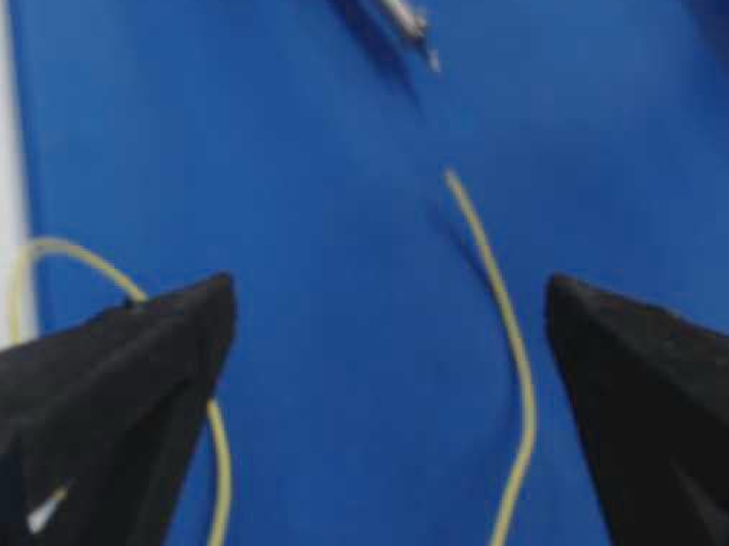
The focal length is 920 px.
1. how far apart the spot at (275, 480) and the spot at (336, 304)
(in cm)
6 cm.
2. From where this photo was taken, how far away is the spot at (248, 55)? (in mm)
360 mm.
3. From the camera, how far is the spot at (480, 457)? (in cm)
28 cm.
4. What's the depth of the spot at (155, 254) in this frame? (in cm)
31 cm.
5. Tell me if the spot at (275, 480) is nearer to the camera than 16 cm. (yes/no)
No.
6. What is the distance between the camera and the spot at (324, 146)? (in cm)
34 cm.
